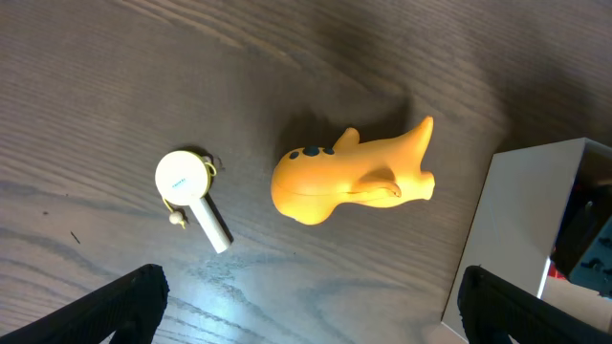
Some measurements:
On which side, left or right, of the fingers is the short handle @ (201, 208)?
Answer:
Left for the short handle @ (201, 208).
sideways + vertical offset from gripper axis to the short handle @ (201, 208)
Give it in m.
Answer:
It's 0.098 metres left and 0.084 metres down.
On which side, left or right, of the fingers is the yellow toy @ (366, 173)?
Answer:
Right for the yellow toy @ (366, 173).
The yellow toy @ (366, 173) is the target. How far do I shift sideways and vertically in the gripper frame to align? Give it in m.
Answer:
Move the gripper 0.047 metres right and 0.039 metres down.
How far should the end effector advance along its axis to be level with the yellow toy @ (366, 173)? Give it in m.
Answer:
0.153 metres along the approach axis.
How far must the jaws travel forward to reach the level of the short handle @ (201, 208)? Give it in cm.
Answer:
Around 17.1 centimetres forward.
